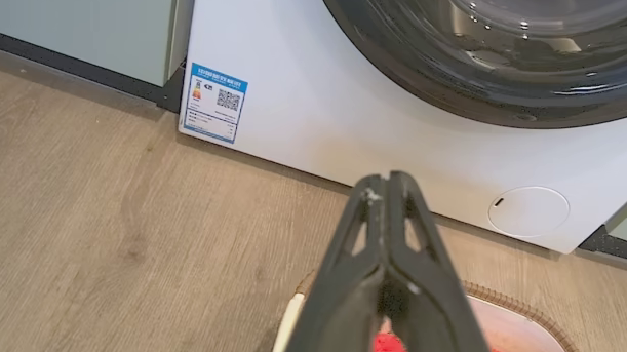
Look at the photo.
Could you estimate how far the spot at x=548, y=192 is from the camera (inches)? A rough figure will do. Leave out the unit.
26
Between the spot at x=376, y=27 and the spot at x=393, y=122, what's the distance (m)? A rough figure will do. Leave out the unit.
0.15
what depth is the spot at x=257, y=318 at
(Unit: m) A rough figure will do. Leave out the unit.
0.59
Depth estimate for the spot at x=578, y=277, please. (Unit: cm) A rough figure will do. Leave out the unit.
75
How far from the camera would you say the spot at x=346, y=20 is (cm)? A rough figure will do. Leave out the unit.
49
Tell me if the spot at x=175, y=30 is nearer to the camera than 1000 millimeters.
Yes.
